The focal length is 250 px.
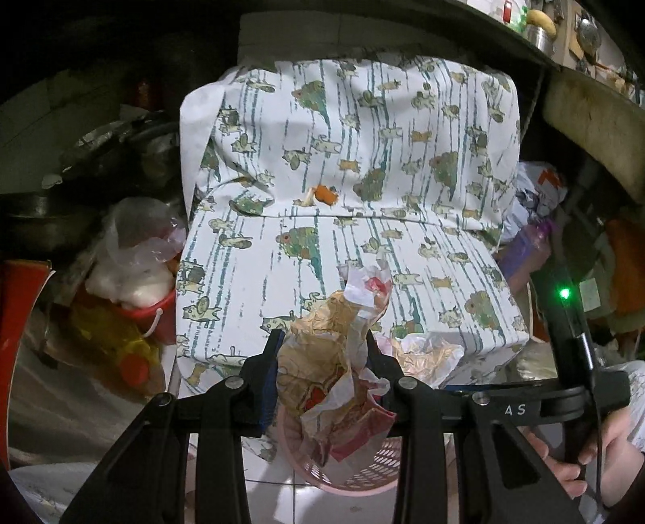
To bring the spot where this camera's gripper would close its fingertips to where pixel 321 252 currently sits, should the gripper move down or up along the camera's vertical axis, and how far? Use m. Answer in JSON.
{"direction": "up", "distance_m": 0.064}

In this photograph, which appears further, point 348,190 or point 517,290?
point 517,290

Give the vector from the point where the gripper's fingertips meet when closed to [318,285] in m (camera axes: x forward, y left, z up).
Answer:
(0.208, 0.005, 0.016)

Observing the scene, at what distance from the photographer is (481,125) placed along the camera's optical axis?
1.091 feet

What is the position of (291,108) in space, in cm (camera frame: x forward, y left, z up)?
(37.8, 5.6, 29.6)

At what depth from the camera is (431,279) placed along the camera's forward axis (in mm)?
367

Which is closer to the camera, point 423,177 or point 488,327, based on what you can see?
point 488,327

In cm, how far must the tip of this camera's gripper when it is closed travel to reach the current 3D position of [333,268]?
23.7

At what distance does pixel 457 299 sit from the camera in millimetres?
345

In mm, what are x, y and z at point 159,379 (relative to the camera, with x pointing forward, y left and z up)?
(430, 368, -243)

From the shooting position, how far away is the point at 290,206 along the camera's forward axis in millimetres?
434

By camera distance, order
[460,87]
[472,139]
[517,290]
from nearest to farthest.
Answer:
[460,87] < [472,139] < [517,290]

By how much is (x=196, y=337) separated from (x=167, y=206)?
1.202 feet

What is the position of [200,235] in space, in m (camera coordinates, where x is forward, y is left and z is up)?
(0.363, 0.197, 0.058)

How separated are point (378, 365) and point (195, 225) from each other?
0.381 metres

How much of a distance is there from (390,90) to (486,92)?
19.7 cm

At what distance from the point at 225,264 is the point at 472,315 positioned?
1.251ft

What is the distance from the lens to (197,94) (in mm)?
325

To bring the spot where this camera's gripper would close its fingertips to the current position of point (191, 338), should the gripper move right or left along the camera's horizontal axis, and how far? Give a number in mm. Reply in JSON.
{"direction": "left", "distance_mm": 158}

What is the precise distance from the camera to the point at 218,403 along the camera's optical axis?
6.5cm

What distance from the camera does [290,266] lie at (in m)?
0.356

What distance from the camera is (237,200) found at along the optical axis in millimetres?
404

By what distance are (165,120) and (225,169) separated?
0.155 metres

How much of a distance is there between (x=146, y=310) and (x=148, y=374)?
15.0 cm

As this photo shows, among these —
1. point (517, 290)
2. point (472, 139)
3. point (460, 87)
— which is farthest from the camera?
point (517, 290)

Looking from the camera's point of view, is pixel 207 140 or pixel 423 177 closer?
pixel 207 140

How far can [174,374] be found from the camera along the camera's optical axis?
488mm
